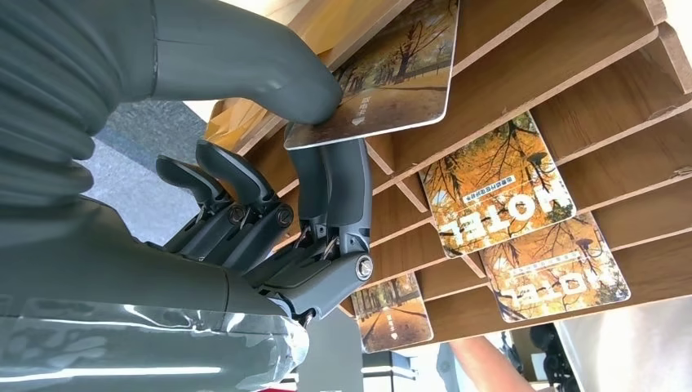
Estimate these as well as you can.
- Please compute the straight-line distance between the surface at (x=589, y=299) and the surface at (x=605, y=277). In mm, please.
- ~14 millimeters
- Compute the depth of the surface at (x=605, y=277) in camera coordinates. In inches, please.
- ~6.8 inches
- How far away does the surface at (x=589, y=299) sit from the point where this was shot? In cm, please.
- ~17.9 centimeters
